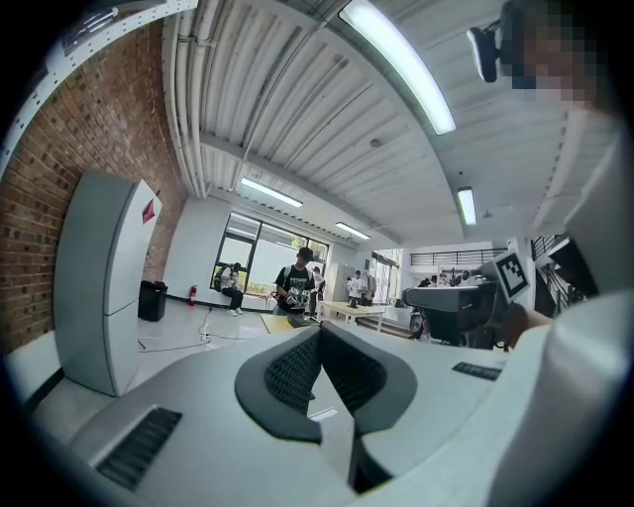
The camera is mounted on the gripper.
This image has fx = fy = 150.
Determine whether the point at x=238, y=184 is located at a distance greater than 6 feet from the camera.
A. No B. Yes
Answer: B. Yes
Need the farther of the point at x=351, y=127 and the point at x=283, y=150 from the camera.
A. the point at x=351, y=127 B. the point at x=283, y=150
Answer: B. the point at x=283, y=150
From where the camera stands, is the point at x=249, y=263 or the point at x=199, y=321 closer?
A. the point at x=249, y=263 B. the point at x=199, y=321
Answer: B. the point at x=199, y=321
